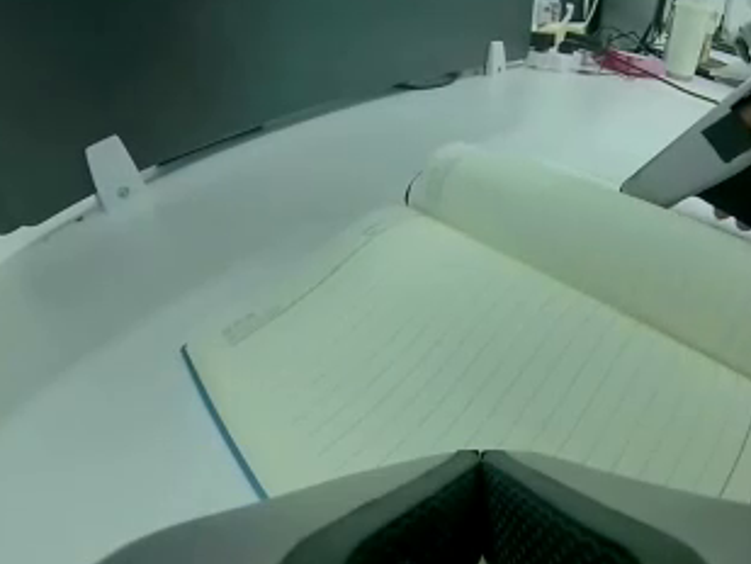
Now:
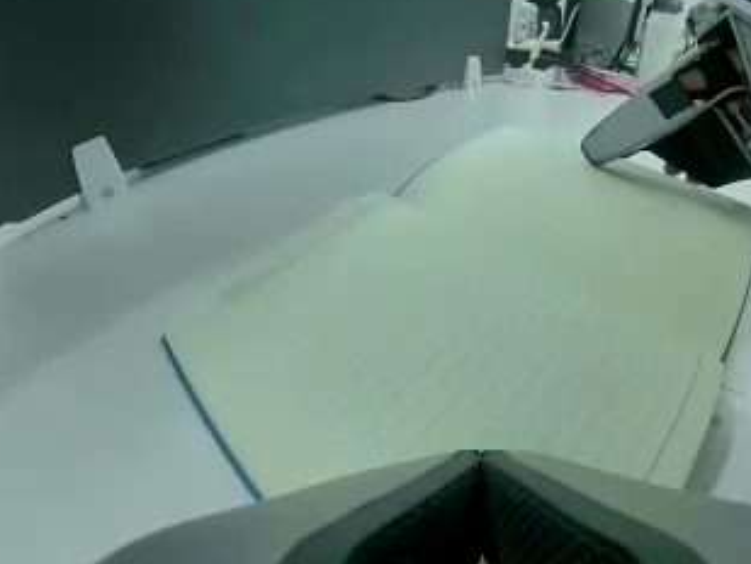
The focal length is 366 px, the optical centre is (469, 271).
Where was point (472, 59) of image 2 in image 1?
[496, 44]
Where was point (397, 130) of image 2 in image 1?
[420, 120]
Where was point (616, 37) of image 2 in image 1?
[642, 19]
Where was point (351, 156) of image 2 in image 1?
[372, 149]
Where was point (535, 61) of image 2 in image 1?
[561, 45]
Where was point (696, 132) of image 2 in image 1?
moved
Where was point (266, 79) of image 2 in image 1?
[283, 70]
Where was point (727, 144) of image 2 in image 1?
moved
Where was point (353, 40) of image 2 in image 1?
[372, 27]
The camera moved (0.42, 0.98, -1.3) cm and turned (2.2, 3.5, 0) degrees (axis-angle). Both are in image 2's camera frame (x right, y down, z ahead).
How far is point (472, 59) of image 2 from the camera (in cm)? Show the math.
In image 1: (496, 44)
Lens distortion: too large to triangulate
Depth ≈ 60.5 cm
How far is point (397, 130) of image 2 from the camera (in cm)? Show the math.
In image 1: (420, 120)
Lens distortion: small
Corrected for the turn = (420, 120) rotated by (-2.2, -3.5, 0) degrees = (398, 135)
Parallax in y = 135 − 130 = 5 px, too small to triangulate
Depth ≈ 41.2 cm
